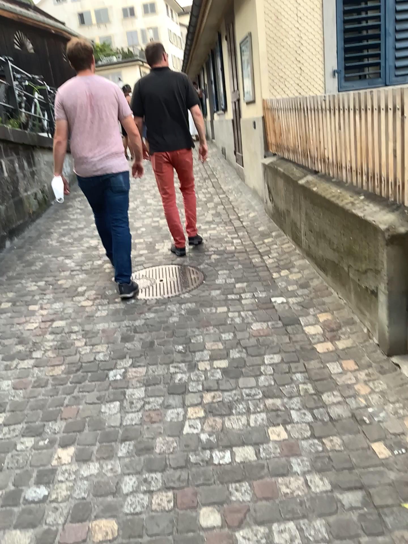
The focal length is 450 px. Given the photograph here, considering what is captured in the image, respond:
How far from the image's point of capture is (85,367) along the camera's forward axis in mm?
2646

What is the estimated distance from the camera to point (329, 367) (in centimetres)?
244

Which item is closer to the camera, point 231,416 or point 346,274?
point 231,416

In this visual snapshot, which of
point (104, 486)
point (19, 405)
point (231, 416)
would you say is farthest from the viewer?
point (19, 405)

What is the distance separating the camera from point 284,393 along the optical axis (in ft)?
7.49

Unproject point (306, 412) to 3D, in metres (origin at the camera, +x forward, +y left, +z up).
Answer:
(2.14, -0.48, -0.67)

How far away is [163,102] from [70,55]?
885 millimetres

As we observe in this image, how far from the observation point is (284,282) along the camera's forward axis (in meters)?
3.49

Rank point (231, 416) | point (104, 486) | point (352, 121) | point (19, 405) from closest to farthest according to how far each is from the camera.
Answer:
point (104, 486) < point (231, 416) < point (19, 405) < point (352, 121)

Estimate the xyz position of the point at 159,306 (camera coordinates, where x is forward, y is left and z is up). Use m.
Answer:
(3.34, 0.33, -0.26)

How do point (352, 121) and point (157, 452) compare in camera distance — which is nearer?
point (157, 452)

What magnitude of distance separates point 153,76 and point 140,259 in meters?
1.62

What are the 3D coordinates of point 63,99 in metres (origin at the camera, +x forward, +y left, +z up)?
(3.22, 1.00, 1.21)

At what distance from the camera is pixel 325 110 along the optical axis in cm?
305

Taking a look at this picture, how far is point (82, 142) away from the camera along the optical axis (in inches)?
127

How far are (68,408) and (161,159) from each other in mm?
2423

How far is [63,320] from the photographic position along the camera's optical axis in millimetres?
3238

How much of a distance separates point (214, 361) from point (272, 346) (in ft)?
1.18

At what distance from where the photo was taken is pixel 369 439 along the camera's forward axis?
1.94 metres

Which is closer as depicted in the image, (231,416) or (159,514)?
(159,514)

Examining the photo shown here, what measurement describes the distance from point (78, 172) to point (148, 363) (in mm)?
1569

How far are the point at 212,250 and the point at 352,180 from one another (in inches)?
70.5

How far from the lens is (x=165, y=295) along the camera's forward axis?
3506mm
